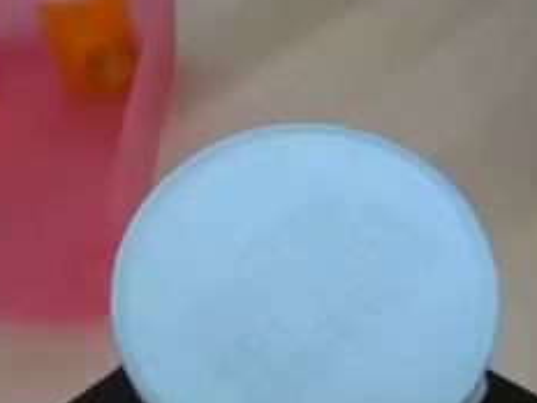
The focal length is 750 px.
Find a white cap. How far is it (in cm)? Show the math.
Pixel: (306, 306)
Opposite edges: (112, 304), (496, 304)
Size in the image = 496 − 112 = 384 px
Physical size ≈ 4.0 cm
Depth = focal length × physical size / size in the image = 750 × 4.0 / 384 = 7.8 cm
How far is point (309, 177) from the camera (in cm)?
8.5
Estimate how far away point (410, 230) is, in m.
0.08
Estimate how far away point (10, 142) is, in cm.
34.4
